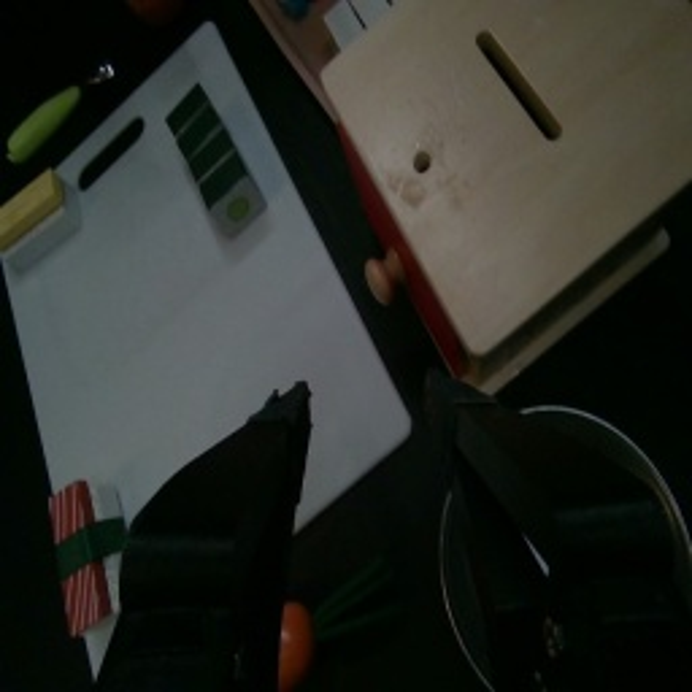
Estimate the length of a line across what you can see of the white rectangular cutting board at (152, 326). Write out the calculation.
Physical span ≈ 26.0 cm
Edge pixels: (30, 387), (321, 242)
Span in pixels = √((321 − 30)² + (387 − 242)²) = 325 px
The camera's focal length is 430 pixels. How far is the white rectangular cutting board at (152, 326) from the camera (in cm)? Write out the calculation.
Depth = focal length × physical span / span in pixels = 430 × 26.0 / 325 = 34.4 cm
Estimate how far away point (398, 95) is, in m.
0.207
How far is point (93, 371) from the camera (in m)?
0.338
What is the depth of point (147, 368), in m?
0.326
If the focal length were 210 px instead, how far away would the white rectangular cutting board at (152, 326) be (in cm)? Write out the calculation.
Depth = focal length × physical span / span in pixels = 210 × 26.0 / 325 = 16.8 cm
